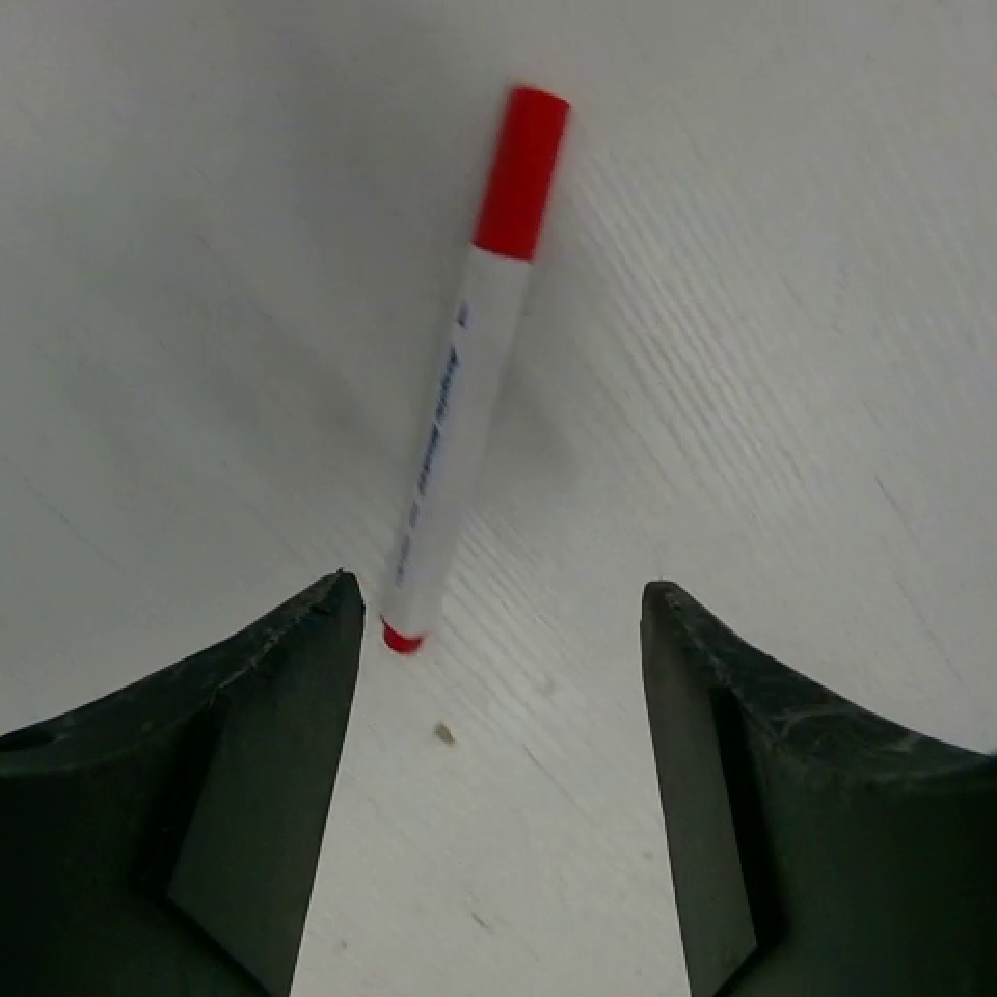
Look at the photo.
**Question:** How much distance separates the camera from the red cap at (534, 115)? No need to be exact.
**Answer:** 15 cm

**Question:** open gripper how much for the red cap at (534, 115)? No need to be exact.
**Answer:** 1 cm

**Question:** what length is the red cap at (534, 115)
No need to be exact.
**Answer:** 3 cm

